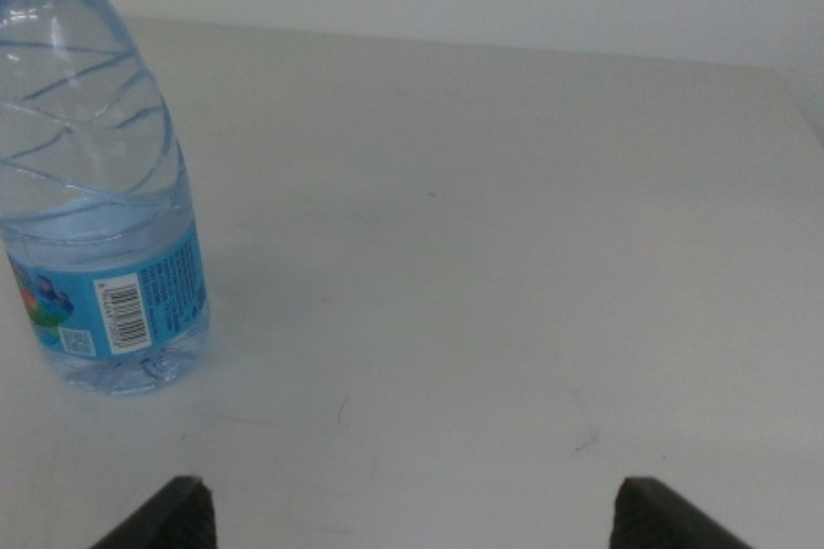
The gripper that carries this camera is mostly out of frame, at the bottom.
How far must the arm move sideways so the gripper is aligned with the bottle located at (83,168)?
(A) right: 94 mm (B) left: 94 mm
(B) left: 94 mm
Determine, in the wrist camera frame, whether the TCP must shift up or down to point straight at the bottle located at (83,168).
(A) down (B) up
(B) up
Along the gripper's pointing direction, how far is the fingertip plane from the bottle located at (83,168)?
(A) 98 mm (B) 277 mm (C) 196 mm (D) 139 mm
(D) 139 mm
